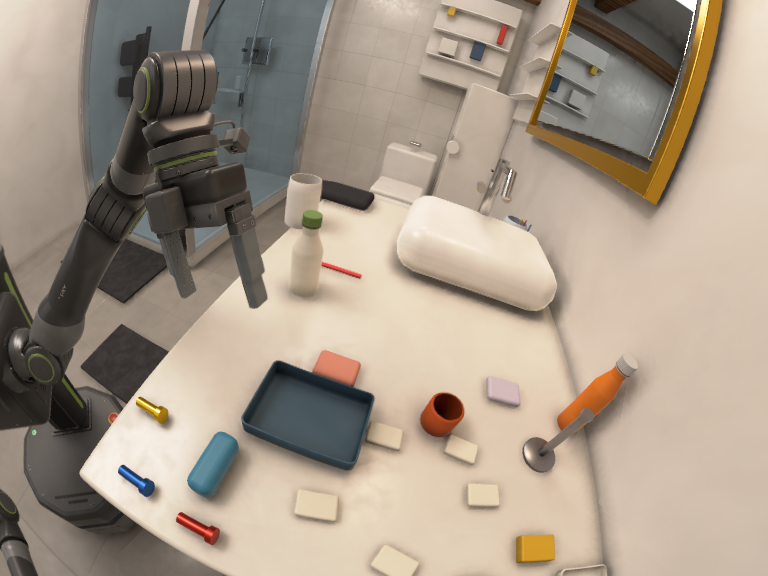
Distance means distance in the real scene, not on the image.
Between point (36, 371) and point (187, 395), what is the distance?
36.1 centimetres

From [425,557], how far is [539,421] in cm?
33.0

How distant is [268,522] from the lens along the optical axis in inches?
11.23

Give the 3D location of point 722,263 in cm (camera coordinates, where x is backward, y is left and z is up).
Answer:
(-27.5, -50.2, 3.6)

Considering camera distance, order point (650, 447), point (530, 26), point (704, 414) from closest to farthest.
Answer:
1. point (704, 414)
2. point (650, 447)
3. point (530, 26)

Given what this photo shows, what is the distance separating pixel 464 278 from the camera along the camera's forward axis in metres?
0.74

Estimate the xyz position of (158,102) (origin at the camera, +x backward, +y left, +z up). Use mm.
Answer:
(-182, 184, 152)

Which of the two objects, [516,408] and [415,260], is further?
[415,260]

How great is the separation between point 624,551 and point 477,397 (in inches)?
15.20

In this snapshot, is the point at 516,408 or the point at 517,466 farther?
the point at 516,408

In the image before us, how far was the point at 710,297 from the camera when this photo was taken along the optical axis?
0.29 m

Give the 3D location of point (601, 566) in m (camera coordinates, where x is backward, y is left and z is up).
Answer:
(-0.264, -0.330, -0.423)

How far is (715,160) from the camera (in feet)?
0.96

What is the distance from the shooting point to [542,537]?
308 mm

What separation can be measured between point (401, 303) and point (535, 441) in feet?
1.28

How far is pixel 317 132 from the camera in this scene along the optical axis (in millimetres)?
2900

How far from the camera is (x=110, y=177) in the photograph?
0.966 ft

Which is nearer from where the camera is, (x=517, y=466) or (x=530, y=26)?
(x=517, y=466)

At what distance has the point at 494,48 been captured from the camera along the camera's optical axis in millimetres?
1987

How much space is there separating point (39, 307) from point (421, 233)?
817 millimetres

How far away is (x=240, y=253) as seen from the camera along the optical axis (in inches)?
9.91

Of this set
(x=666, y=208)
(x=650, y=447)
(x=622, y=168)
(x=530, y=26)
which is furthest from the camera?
(x=530, y=26)

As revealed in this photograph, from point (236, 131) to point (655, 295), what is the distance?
2.260ft
